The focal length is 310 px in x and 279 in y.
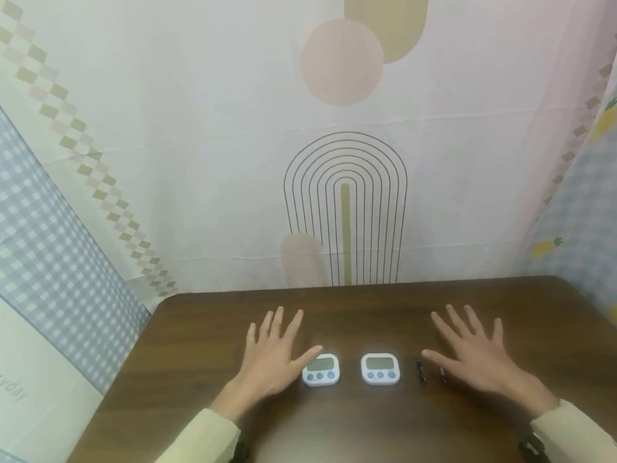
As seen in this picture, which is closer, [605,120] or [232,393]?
[232,393]

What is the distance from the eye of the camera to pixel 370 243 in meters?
0.689

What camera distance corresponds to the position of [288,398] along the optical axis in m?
0.539

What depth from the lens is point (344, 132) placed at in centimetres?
53.1

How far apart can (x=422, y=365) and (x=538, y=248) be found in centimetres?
42.0

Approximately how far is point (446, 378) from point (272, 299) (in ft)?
1.374

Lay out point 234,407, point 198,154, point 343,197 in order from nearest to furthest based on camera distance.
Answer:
point 234,407 < point 198,154 < point 343,197

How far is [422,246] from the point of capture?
0.686 m

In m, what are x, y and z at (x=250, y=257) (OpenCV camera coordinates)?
(-0.131, 0.066, 0.708)

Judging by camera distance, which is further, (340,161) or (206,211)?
(206,211)

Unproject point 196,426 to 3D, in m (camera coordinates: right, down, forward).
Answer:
(-0.146, 0.282, 0.411)

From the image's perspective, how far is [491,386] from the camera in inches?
16.83

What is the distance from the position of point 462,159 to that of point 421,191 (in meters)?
0.096

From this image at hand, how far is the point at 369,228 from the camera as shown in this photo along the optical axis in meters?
0.666

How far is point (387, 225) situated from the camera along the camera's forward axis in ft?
2.152

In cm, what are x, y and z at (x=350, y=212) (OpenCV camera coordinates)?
(8.8, -4.5, 64.0)

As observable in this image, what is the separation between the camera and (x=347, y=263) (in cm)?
72.3

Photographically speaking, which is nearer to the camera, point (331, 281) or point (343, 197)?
point (343, 197)

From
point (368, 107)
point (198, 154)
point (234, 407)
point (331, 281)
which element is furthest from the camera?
point (331, 281)

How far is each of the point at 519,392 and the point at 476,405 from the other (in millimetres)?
103

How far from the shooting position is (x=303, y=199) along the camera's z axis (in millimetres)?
617

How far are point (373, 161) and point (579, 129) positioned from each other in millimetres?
369

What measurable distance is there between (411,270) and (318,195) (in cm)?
31.9
